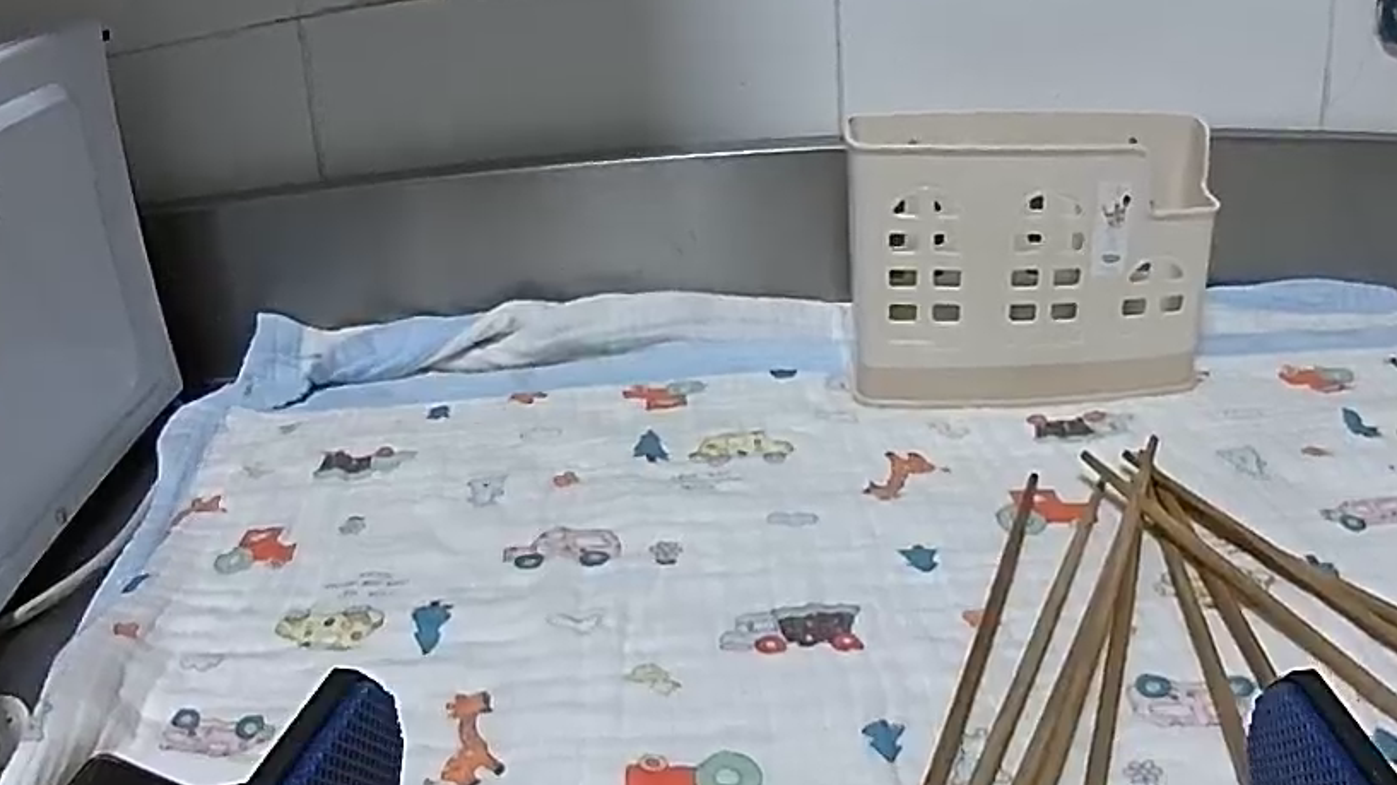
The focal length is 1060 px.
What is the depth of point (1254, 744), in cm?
11.1
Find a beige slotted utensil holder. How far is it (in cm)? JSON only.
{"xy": [1028, 257], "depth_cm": 52.1}
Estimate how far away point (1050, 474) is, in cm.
49.7
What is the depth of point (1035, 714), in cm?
35.8
